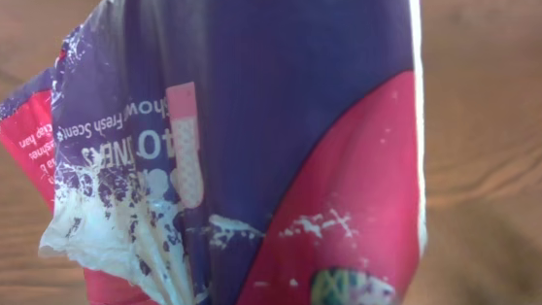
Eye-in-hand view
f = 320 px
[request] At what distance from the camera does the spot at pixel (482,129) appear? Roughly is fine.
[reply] Around 44 cm.
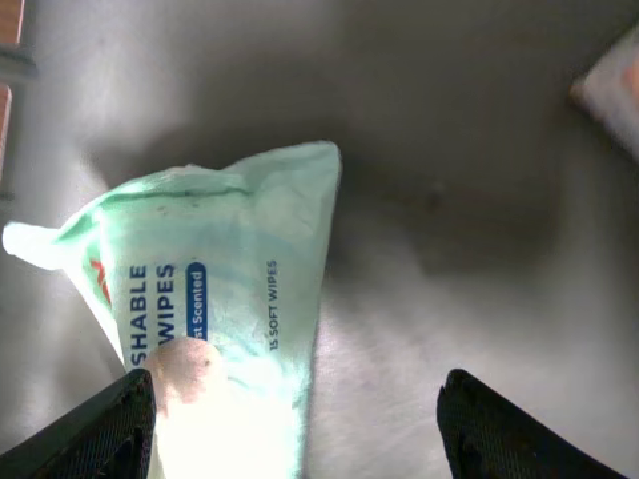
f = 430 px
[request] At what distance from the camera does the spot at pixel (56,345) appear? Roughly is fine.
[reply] Around 14 cm.
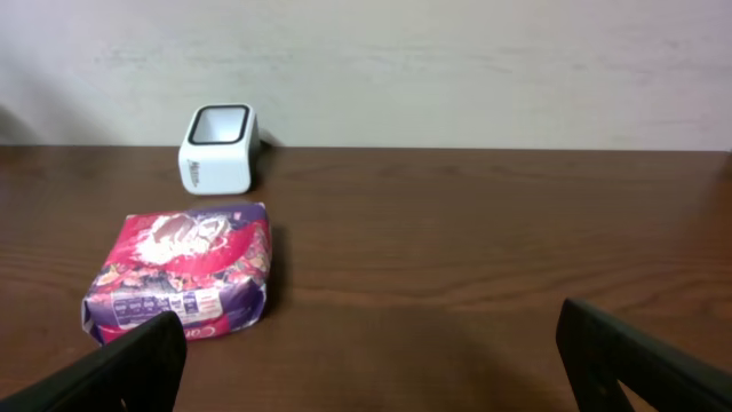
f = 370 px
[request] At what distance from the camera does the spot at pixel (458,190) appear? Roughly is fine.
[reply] Around 48 cm.
